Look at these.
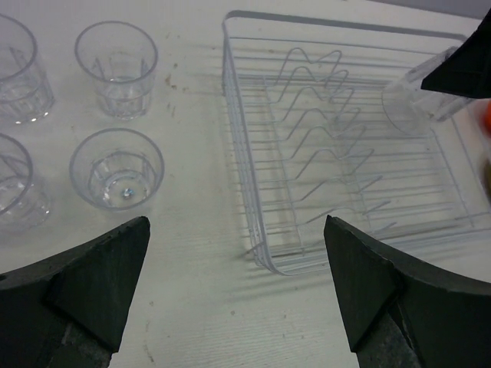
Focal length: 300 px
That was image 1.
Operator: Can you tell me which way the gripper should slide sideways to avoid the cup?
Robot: Right.
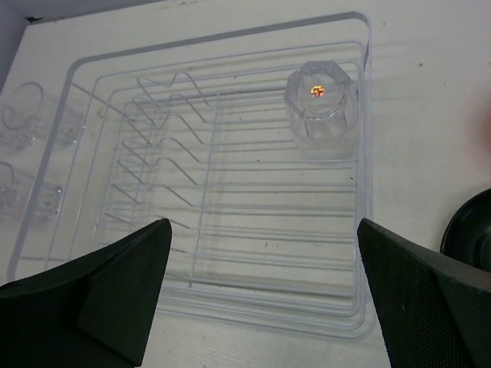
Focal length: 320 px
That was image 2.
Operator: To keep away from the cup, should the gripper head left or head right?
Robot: Left.
